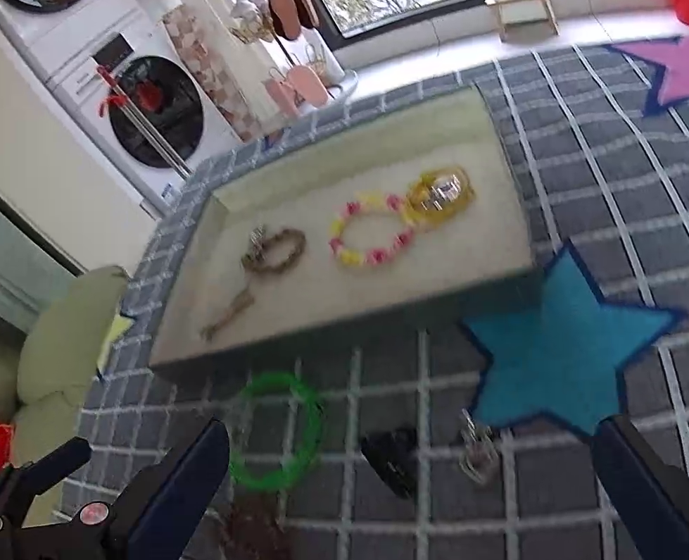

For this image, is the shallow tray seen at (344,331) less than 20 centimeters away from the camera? no
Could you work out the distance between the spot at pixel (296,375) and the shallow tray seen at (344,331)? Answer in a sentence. The spot at pixel (296,375) and the shallow tray seen at (344,331) sit about 5.3 centimeters from each other.
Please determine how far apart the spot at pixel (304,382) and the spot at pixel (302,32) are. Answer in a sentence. The segment joining the spot at pixel (304,382) and the spot at pixel (302,32) has a length of 180.1 centimeters.
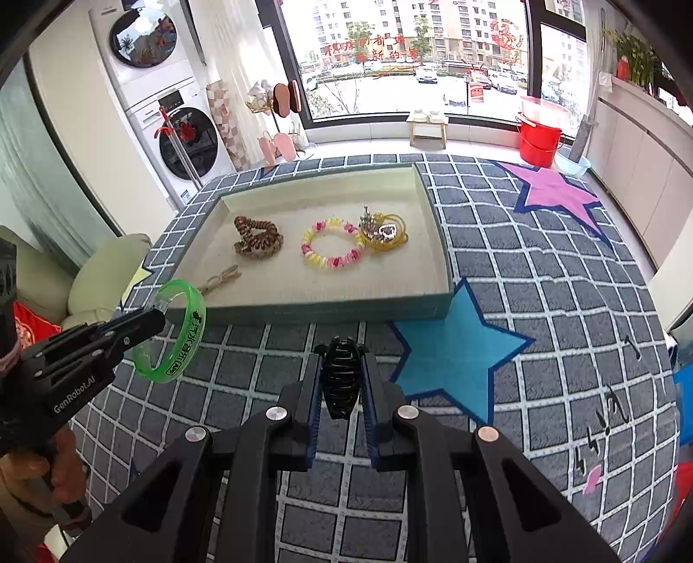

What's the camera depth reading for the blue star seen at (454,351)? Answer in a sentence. The camera sees the blue star seen at (454,351) at a depth of 18.9 centimeters.
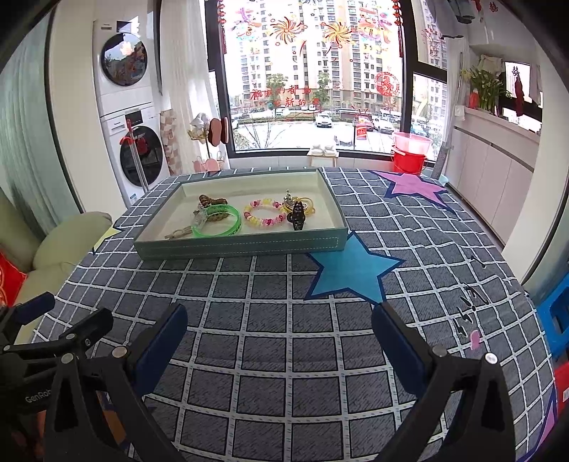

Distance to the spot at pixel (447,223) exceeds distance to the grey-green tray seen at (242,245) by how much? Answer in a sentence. From the viewpoint, the spot at pixel (447,223) is farther than the grey-green tray seen at (242,245) by approximately 4.4 centimeters.
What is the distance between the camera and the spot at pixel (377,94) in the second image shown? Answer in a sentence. The distance between the camera and the spot at pixel (377,94) in the second image shown comes out to 150.4 centimeters.
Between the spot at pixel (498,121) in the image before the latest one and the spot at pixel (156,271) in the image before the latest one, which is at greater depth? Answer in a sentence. Of the spot at pixel (498,121) in the image before the latest one and the spot at pixel (156,271) in the image before the latest one, the camera is farther from the spot at pixel (498,121) in the image before the latest one.
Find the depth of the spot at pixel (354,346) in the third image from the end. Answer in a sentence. The z-distance from the camera to the spot at pixel (354,346) in the third image from the end is 26.1 centimeters.
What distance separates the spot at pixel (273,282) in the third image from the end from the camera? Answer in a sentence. The z-distance from the camera to the spot at pixel (273,282) in the third image from the end is 33.9 centimeters.
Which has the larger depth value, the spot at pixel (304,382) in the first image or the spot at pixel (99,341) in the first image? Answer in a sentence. Seen from the camera, of the spot at pixel (304,382) in the first image and the spot at pixel (99,341) in the first image the further one is the spot at pixel (99,341) in the first image.
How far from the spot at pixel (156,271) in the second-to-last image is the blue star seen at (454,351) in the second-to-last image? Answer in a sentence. The distance from the blue star seen at (454,351) in the second-to-last image to the spot at pixel (156,271) in the second-to-last image is 40.4 centimeters.
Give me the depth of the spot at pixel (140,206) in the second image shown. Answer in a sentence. Seen from the camera, the spot at pixel (140,206) in the second image shown lies at a depth of 80.8 centimeters.
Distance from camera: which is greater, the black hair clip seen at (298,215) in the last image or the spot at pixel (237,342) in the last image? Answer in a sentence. As for the black hair clip seen at (298,215) in the last image and the spot at pixel (237,342) in the last image, the farther away is the black hair clip seen at (298,215) in the last image.
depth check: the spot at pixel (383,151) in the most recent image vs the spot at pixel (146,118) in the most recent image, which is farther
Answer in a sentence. Between the spot at pixel (383,151) in the most recent image and the spot at pixel (146,118) in the most recent image, the one lying at greater depth is the spot at pixel (383,151) in the most recent image.
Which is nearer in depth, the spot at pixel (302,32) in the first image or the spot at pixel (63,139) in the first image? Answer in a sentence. Of the spot at pixel (302,32) in the first image and the spot at pixel (63,139) in the first image, the camera is closer to the spot at pixel (63,139) in the first image.
